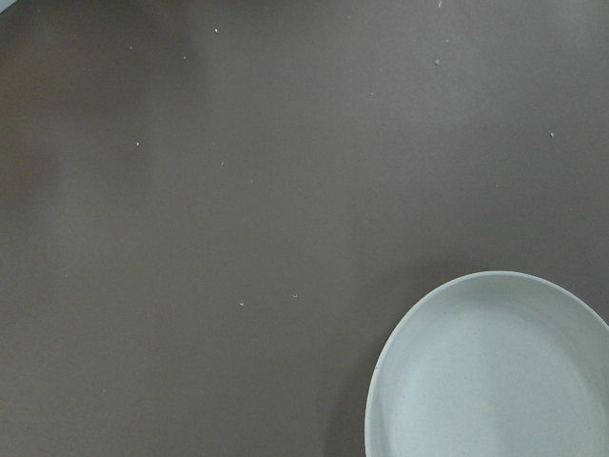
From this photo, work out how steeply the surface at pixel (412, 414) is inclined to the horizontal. 3 deg
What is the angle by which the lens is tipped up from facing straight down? 17 deg
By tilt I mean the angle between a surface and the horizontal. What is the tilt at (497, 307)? 32 deg
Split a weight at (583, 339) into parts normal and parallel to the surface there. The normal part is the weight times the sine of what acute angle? 46 deg
